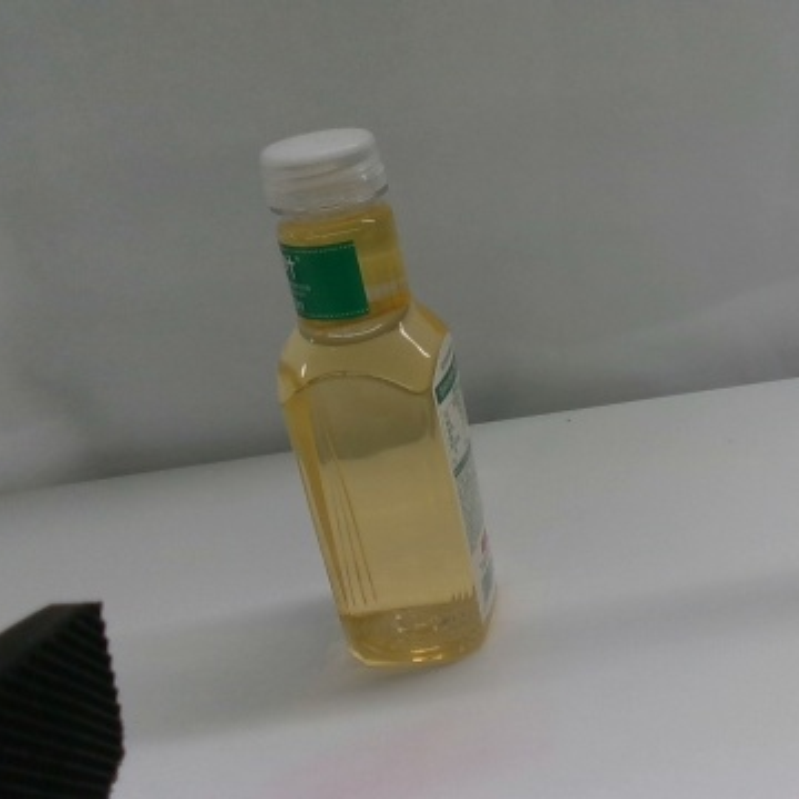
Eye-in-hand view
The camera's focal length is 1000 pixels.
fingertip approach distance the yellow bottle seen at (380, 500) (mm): 221
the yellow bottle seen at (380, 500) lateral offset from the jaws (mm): left 47
